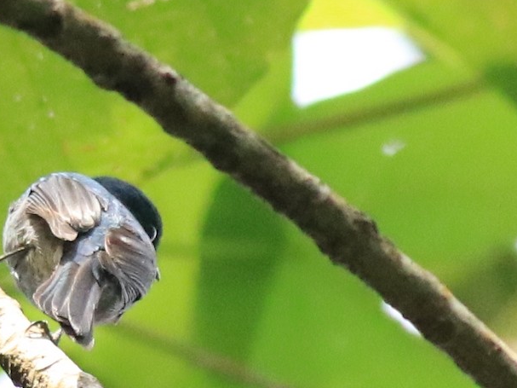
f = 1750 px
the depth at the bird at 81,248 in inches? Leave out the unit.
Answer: 26.0
